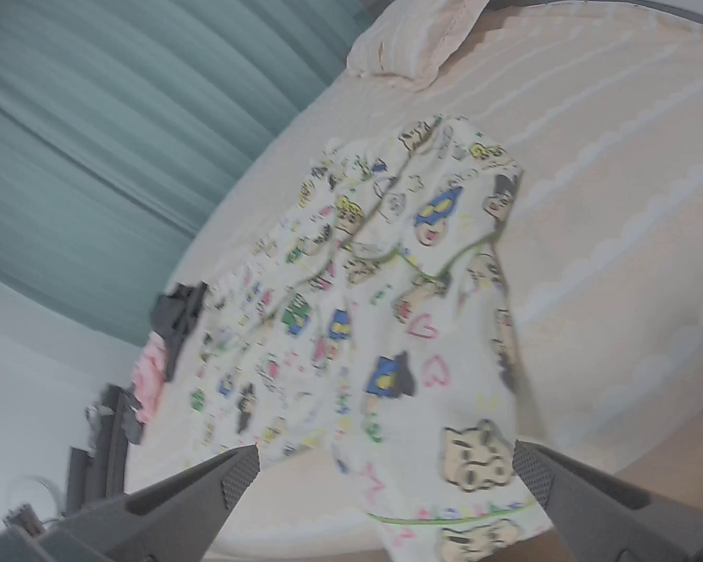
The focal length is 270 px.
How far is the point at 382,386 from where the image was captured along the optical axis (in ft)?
0.596

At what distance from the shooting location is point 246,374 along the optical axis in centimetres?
33.4

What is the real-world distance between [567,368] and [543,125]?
229 mm

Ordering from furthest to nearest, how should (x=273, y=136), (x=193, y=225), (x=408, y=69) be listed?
(x=193, y=225)
(x=273, y=136)
(x=408, y=69)

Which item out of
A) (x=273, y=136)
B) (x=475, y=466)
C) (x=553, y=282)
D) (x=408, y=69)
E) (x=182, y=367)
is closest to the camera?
(x=475, y=466)

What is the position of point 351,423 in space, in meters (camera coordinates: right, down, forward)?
(-0.001, 0.107, 0.188)

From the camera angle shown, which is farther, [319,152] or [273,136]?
[273,136]

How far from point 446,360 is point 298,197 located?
0.443 m

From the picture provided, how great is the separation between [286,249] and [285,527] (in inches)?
14.30

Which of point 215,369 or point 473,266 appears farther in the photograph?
point 215,369

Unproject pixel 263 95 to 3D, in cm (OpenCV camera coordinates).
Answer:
(-49.5, -102.7, 133.0)

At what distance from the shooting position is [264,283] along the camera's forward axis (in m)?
0.420

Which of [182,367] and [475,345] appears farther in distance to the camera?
[182,367]

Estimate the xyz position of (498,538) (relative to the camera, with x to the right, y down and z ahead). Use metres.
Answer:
(0.076, 0.135, 0.091)

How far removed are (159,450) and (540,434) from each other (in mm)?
780

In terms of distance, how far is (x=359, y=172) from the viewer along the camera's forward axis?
36.9cm

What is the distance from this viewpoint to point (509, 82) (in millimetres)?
272

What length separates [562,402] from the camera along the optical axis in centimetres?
11.5

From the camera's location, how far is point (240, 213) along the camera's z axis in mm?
842

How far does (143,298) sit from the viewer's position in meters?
1.942

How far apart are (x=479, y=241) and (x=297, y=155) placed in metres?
0.654

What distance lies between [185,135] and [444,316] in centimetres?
178.6

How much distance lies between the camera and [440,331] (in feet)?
0.539
